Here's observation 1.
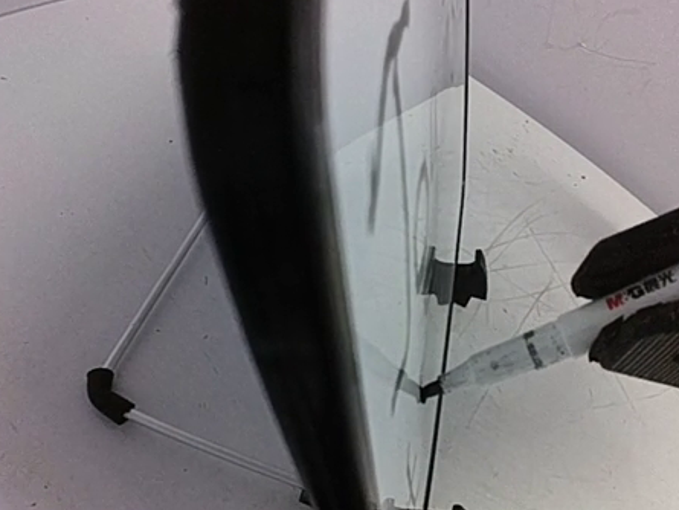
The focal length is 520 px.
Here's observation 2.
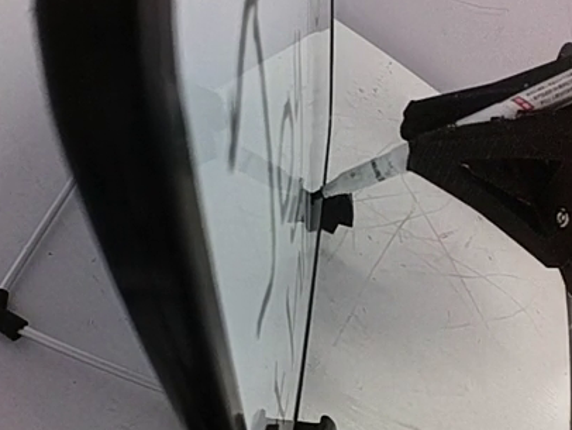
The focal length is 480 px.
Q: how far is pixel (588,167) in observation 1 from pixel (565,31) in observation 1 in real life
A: Roughly 0.175 m
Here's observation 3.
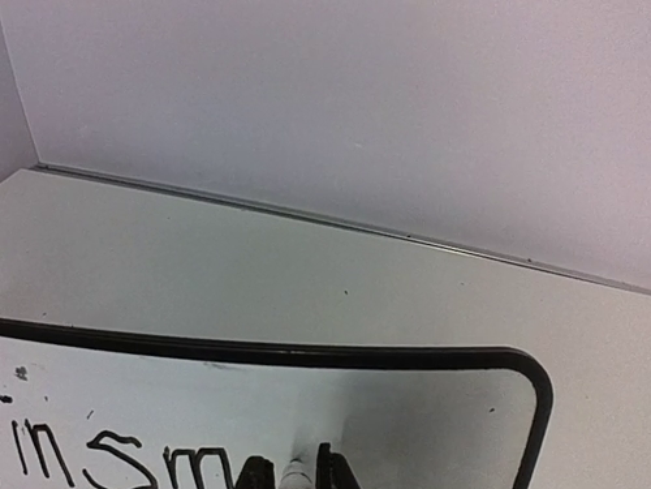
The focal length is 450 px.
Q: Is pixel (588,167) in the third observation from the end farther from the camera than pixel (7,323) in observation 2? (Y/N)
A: Y
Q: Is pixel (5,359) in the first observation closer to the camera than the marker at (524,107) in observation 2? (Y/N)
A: N
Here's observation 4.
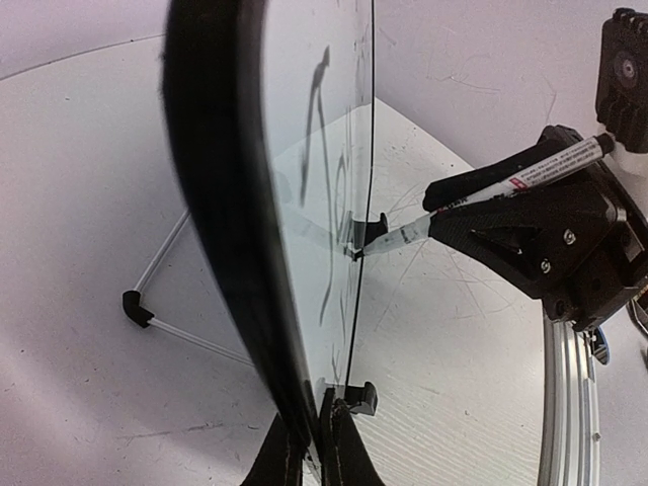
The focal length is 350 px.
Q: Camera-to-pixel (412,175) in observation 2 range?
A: Roughly 0.437 m
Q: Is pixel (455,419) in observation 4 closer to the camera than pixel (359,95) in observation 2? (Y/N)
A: Y
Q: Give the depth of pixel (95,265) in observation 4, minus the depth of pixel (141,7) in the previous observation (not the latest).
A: -0.282 m
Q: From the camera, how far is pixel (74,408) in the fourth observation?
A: Roughly 0.141 m
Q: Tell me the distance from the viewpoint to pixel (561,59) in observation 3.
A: Roughly 0.374 m
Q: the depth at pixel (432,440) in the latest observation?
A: Roughly 0.218 m
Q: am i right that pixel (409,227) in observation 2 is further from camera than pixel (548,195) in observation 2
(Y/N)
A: Y
